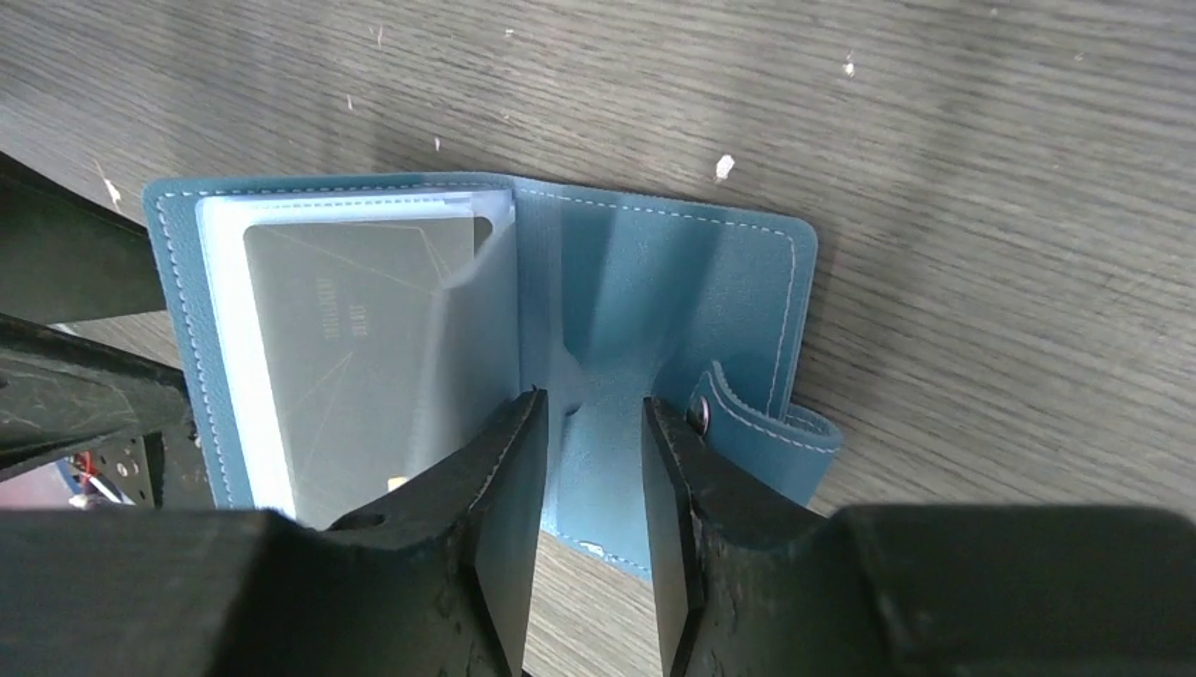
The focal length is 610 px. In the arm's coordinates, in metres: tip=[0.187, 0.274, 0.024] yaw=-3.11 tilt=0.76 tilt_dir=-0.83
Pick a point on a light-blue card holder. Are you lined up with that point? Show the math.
Light-blue card holder: at (392, 296)
Spot straight below the gripper: (602, 400)
Error right in the image ≈ -0.029 m
Error up in the image ≈ 0.031 m
Image right, in the arm's axes = (cos(yaw), sin(yaw)) = (cos(-3.11), sin(-3.11)) = (-1.000, -0.032)
Image up, in the arm's axes = (-sin(yaw), cos(yaw)) = (0.032, -1.000)
Move = error right × image right + error up × image up = -0.029 × (-1.000, -0.032) + 0.031 × (0.032, -1.000) = (0.030, -0.030) m
Target = tip + move = (0.187, 0.274) + (0.030, -0.030) = (0.217, 0.244) m
Length of the move = √(0.030² + (-0.030)²) = 0.042 m
Lined up (within 0.02 m)? 0.042 ≥ 0.02, so no
